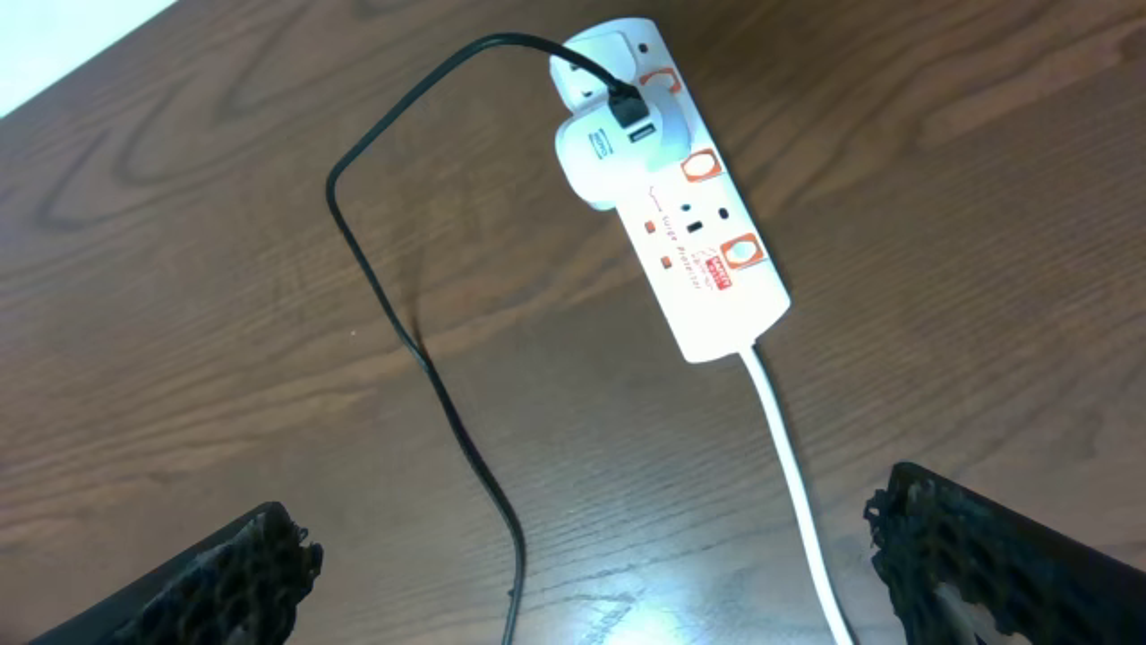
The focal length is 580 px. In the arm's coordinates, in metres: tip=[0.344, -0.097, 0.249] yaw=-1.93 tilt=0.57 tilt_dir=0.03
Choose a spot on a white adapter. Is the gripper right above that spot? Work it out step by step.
White adapter: pixel (647, 169)
Going straight down, the gripper lands at: (672, 419)
Gap right in the image ~ -0.008 m
Gap up in the image ~ 0.133 m
Image right, in the arm's axes = (cos(yaw), sin(yaw)) = (cos(-1.93), sin(-1.93)) = (-0.352, -0.936)
Image up, in the arm's axes = (-sin(yaw), cos(yaw)) = (0.936, -0.352)
Move = gap right * image right + gap up * image up = -0.008 * (-0.352, -0.936) + 0.133 * (0.936, -0.352) = (0.127, -0.039) m
New position = tip + move = (0.344, -0.097) + (0.127, -0.039) = (0.471, -0.136) m
Distance to move = sqrt(0.127**2 + (-0.039)**2) = 0.133 m
Lined up (within 0.02 m)? 0.133 >= 0.02, so no
